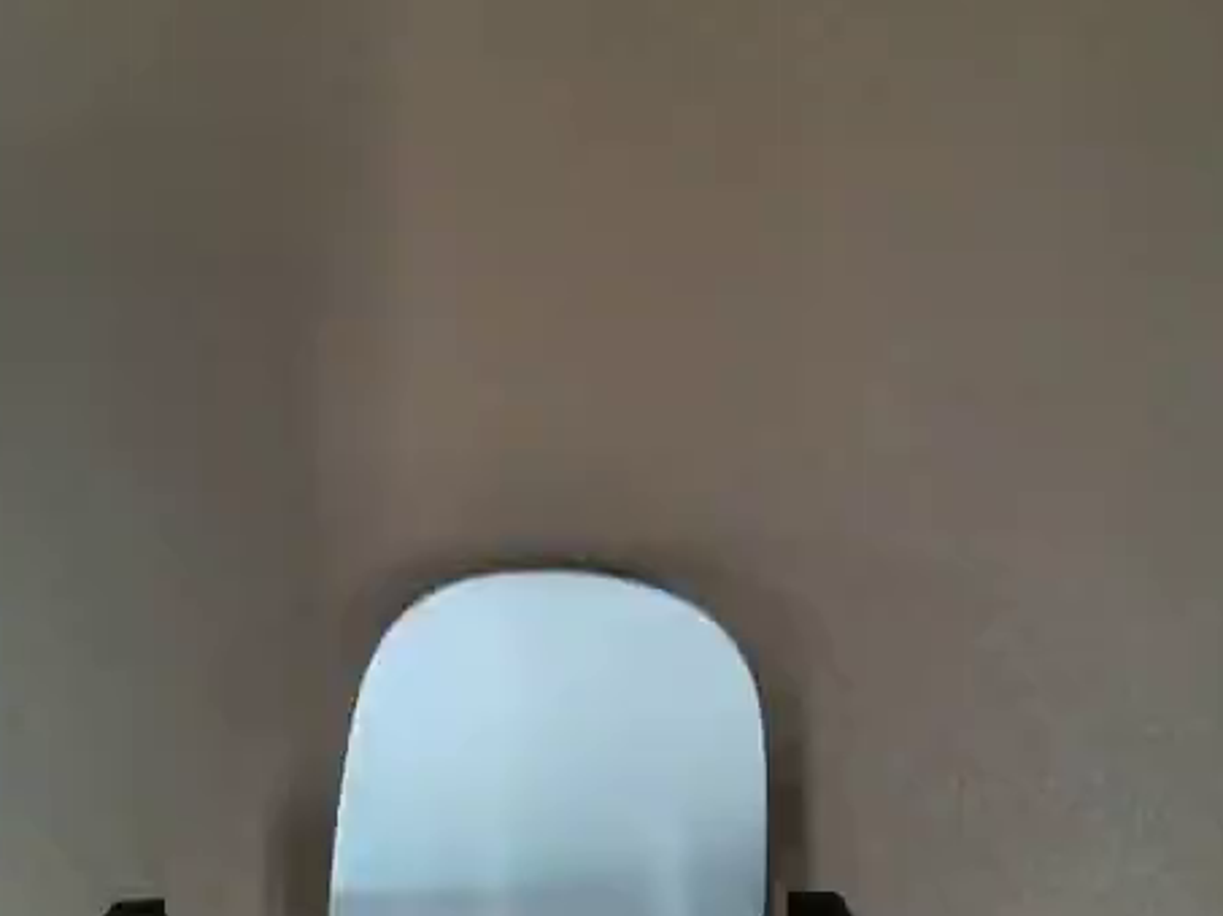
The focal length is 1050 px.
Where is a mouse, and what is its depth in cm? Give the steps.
Position in the image: (546, 906)
Endpoints: (330, 875), (765, 875)
Size in pixels = 765 − 330 = 435 px
Actual size ≈ 5.7 cm
Distance from the camera = focal length × actual size ÷ size in pixels = 1050 × 5.7 ÷ 435 = 13.8 cm
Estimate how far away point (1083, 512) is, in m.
0.15
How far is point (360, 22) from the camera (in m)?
0.15
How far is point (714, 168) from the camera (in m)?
0.15
